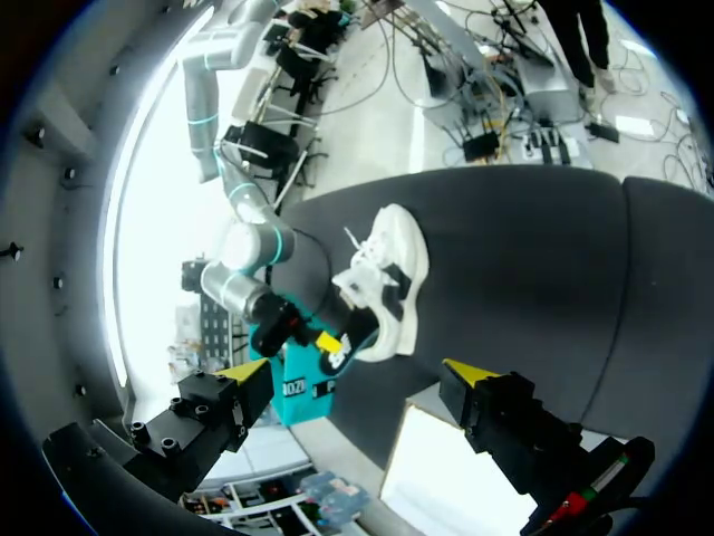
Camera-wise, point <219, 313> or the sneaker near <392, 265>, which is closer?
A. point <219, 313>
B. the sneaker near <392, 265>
B.
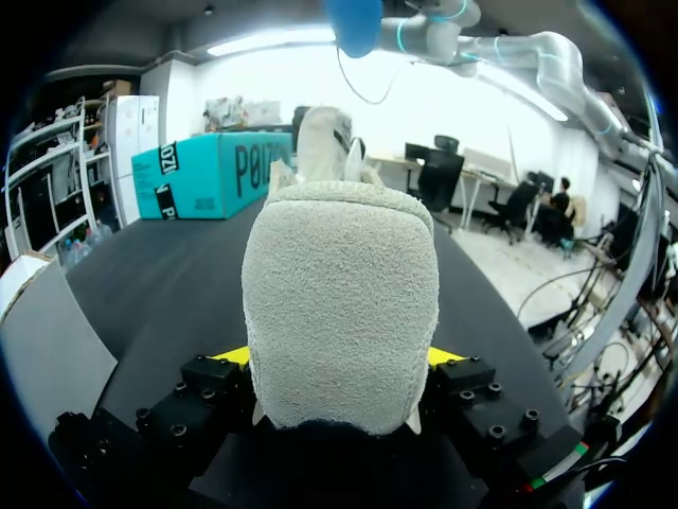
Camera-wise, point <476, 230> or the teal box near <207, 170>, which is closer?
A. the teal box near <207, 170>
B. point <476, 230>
A.
